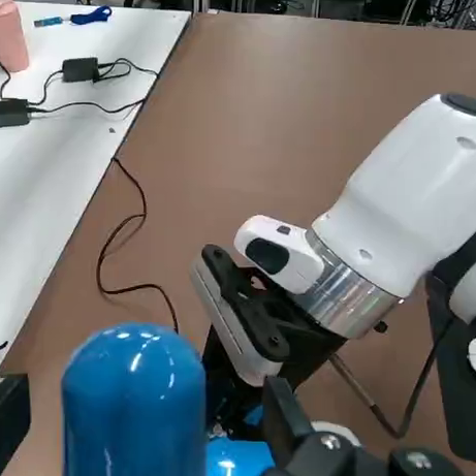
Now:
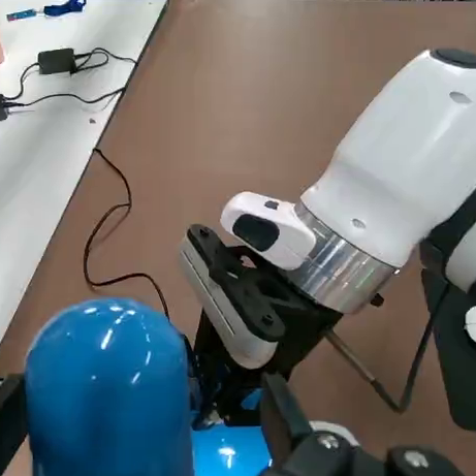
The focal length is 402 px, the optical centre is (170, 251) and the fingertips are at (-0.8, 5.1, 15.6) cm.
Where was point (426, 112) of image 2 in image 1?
[434, 154]
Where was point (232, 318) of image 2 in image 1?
[240, 337]
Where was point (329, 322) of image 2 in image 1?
[334, 346]
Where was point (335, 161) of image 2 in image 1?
[345, 193]
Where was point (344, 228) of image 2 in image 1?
[351, 258]
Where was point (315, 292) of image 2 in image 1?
[321, 316]
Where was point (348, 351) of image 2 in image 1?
[350, 375]
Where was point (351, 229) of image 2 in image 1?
[358, 259]
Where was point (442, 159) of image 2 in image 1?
[448, 199]
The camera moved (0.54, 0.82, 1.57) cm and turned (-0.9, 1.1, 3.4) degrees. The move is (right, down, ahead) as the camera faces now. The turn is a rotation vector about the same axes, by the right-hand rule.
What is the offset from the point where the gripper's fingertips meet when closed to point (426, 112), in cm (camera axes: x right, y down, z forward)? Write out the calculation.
Same point in image 1: (434, 154)
Lens distortion: small, but the point shifts too little to triangulate reliably
Estimated depth: about 23.7 cm
Right of the camera: about 15.3 cm
Down from the camera: about -8.3 cm
From the fingertips = (right, down, depth) - fingertips = (15.3, -8.3, 23.7) - (-0.8, 5.1, 15.6) = (16.1, -13.4, 8.1) cm
Between the fingers? no
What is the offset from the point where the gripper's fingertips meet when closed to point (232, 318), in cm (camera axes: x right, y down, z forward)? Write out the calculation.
Same point in image 1: (240, 337)
Lens distortion: small
With the camera's turn undone = (240, 337) rotated by (0.9, -1.1, -3.4) degrees = (237, 326)
Disparity in y = 326 - 318 = 8 px, too small to triangulate
Estimated depth: about 25.4 cm
Right of the camera = (x - centre x) * depth / focal length = (232 - 170) * 25.4 / 402 = 3.9 cm
Down from the camera = (y - centre y) * depth / focal length = (318 - 251) * 25.4 / 402 = 4.2 cm
From the fingertips = (right, down, depth) - fingertips = (3.9, 4.2, 25.4) - (-0.8, 5.1, 15.6) = (4.7, -0.9, 9.8) cm
Between the fingers? no
